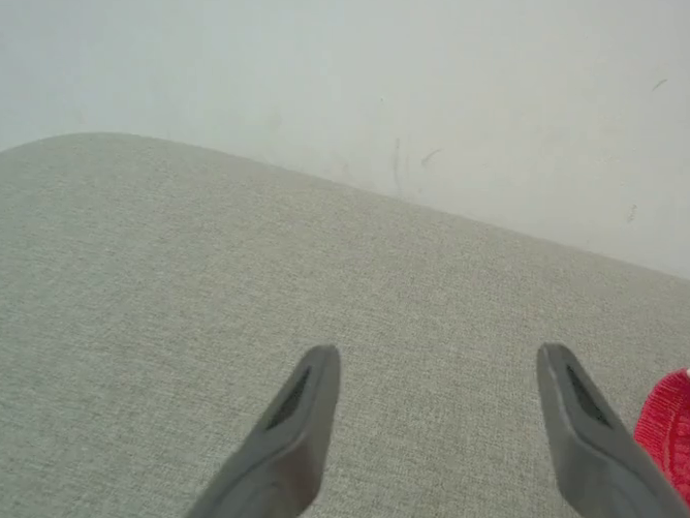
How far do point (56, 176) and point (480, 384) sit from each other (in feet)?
1.108

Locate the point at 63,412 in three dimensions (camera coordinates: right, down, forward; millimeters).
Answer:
(-108, 60, 220)

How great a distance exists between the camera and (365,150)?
592 millimetres

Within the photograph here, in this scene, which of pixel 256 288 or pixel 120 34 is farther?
pixel 120 34

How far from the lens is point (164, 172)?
431 mm

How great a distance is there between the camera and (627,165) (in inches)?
19.07

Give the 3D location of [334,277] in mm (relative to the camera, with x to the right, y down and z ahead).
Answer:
(-6, 11, 310)

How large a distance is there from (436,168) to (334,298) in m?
0.322

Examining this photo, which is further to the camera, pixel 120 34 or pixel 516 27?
pixel 120 34

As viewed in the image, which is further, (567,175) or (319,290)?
(567,175)

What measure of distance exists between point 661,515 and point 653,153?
51.1cm

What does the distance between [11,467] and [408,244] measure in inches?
9.46

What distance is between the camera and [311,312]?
27.9cm

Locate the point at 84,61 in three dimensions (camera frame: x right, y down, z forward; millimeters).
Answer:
(-297, -229, 670)

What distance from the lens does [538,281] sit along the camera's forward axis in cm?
32.7

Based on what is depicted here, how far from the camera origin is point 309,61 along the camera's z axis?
0.564m

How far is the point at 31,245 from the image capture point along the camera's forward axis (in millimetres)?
320

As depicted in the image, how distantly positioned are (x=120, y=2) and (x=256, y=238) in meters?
0.415

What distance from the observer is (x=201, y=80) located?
24.60 inches

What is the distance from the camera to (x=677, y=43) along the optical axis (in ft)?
1.362

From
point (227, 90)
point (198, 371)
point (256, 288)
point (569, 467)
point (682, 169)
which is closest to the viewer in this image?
point (569, 467)

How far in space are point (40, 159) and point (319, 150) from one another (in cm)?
26.9

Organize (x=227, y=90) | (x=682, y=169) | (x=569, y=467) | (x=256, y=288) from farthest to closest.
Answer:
(x=227, y=90)
(x=682, y=169)
(x=256, y=288)
(x=569, y=467)
